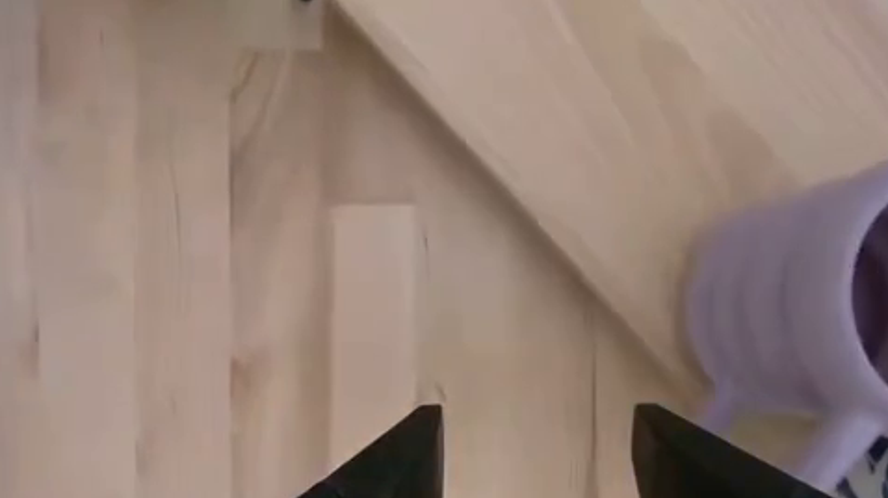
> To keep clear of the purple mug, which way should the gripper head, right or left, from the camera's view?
left
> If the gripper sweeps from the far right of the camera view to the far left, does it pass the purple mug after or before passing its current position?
before
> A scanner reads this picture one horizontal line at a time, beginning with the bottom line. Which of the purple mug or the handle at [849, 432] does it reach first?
the handle
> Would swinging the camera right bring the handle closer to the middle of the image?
yes
